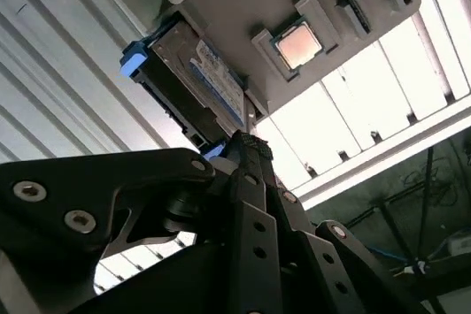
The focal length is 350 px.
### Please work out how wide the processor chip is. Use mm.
The physical width of the processor chip comes out to 33 mm.

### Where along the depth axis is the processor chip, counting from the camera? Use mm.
Relative to the camera, the processor chip sits at a depth of 317 mm.

